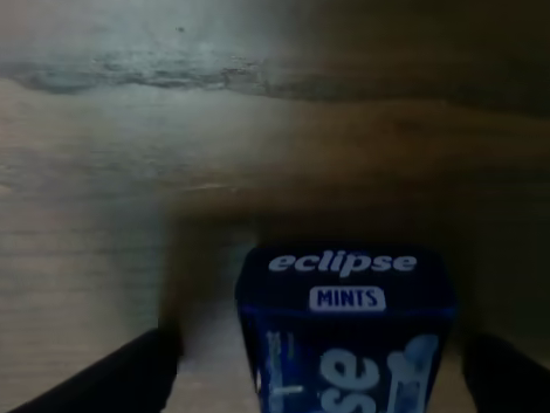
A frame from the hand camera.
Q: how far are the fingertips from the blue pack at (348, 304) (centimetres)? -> Looks like 3.7 cm.
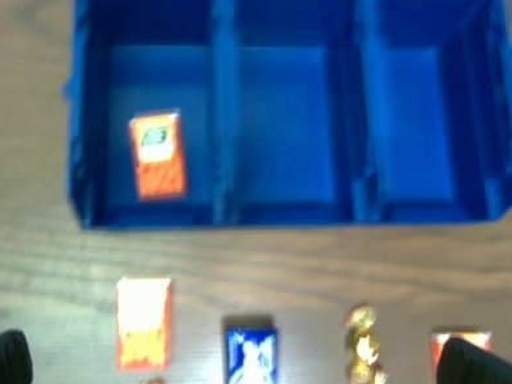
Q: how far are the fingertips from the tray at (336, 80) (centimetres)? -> Looks like 29.1 cm.
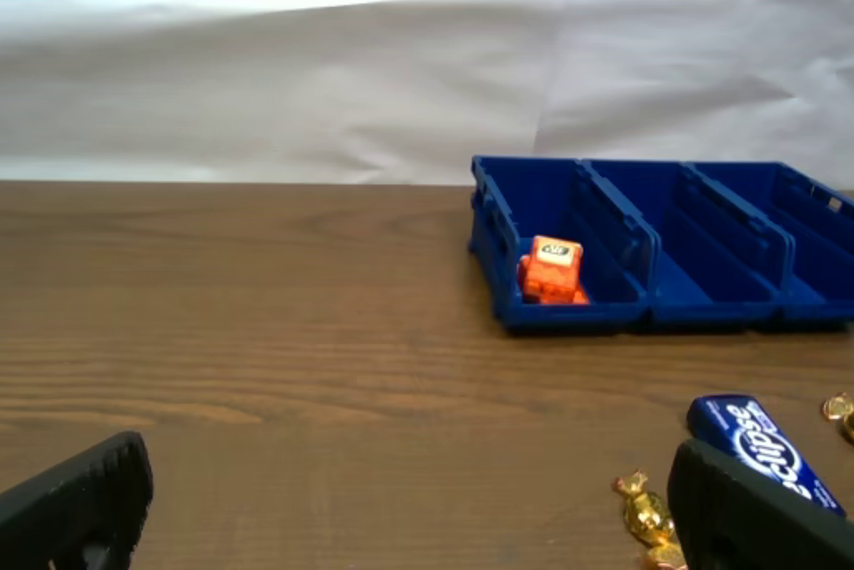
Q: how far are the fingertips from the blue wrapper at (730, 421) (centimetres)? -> Looks like 28.1 cm.
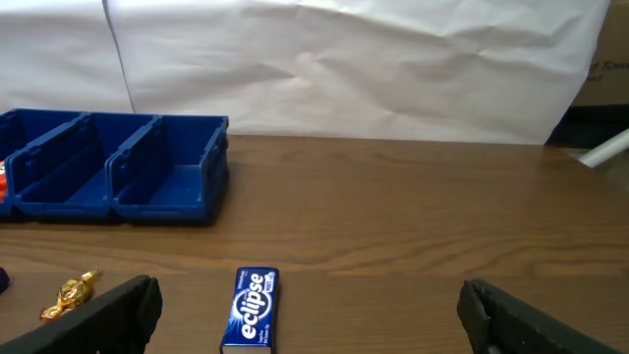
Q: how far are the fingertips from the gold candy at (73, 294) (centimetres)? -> Looks like 27.6 cm.
